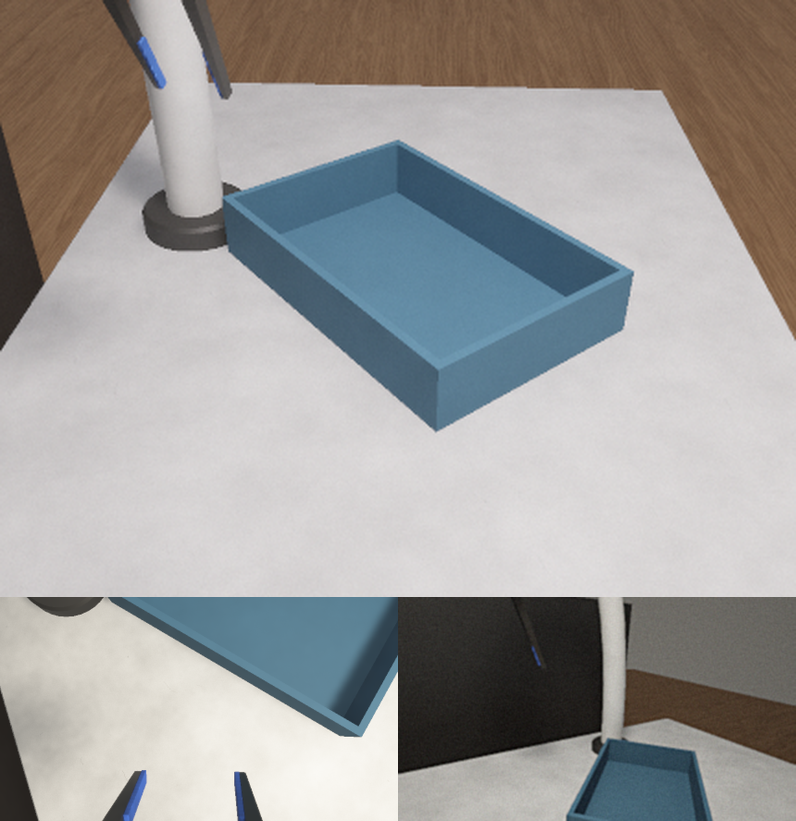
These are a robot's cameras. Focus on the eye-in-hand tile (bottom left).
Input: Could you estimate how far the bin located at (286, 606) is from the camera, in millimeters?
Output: 356 mm
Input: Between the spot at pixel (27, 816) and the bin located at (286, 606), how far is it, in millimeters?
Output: 673 mm
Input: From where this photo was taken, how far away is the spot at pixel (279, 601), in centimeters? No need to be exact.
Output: 36 cm
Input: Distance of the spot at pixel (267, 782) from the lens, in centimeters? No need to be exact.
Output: 35 cm
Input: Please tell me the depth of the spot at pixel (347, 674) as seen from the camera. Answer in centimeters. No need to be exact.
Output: 35 cm
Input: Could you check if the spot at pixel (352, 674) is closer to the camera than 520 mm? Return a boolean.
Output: true
